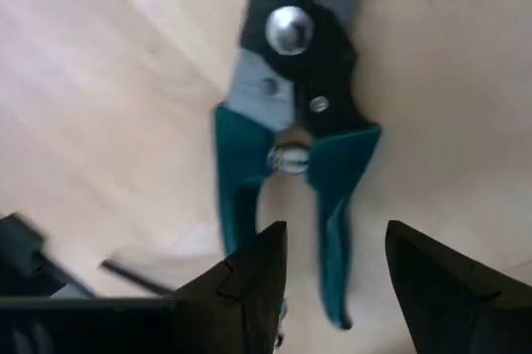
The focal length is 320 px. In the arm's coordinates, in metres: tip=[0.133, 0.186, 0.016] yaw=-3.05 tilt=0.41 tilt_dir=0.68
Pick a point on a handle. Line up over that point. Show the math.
Handle: at (340, 153)
Spot straight below the gripper: (340, 219)
Gap right in the image ≈ -0.002 m
Gap up in the image ≈ 0.025 m
Image right, in the arm's axes = (cos(yaw), sin(yaw)) = (cos(-3.05), sin(-3.05)) = (-0.996, -0.091)
Image up, in the arm's axes = (-sin(yaw), cos(yaw)) = (0.091, -0.996)
Move = gap right × image right + gap up × image up = -0.002 × (-0.996, -0.091) + 0.025 × (0.091, -0.996) = (0.004, -0.025) m
Goal = tip + move = (0.133, 0.186) + (0.004, -0.025) = (0.137, 0.161) m
Distance to move = √(0.004² + (-0.025)²) = 0.025 m
Already lined up (within 0.02 m)? 0.025 ≥ 0.02, so no
